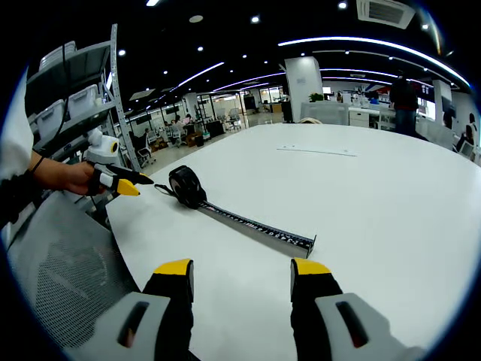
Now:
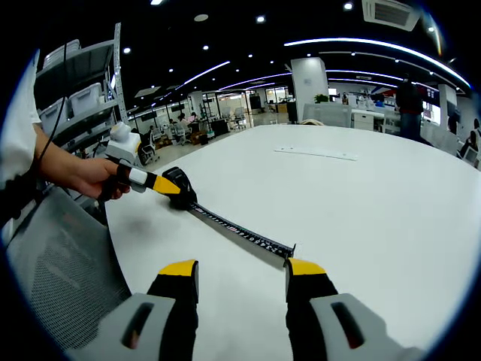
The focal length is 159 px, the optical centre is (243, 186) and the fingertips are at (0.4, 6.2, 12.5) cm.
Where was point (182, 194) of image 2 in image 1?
[190, 193]
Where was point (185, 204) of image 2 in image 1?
[194, 204]
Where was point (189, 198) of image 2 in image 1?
[198, 197]
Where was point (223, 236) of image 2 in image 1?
[239, 232]
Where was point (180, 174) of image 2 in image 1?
[189, 172]
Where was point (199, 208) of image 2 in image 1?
[210, 207]
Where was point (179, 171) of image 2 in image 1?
[187, 169]
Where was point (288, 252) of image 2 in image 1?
[309, 243]
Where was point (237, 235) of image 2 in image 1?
[255, 230]
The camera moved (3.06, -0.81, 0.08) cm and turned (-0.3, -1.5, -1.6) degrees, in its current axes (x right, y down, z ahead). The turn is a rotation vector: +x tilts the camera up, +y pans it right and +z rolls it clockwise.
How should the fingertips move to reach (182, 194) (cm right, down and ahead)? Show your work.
In image 1: (190, 193)
Lens distortion: too large to triangulate
Depth by eye ≈ 31.9 cm
Right of the camera ≈ -12.9 cm
Down from the camera ≈ 1.7 cm
From the fingertips = (right, down, depth) − fingertips = (-12.9, 1.7, 31.9) − (0.4, 6.2, 12.5) = (-13.3, -4.5, 19.4) cm
Between the fingers? no
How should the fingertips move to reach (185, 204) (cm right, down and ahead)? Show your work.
In image 1: (194, 204)
Lens distortion: too large to triangulate
Depth by eye ≈ 32.5 cm
Right of the camera ≈ -12.5 cm
Down from the camera ≈ 4.0 cm
From the fingertips = (right, down, depth) − fingertips = (-12.5, 4.0, 32.5) − (0.4, 6.2, 12.5) = (-12.9, -2.2, 20.0) cm
Between the fingers? no
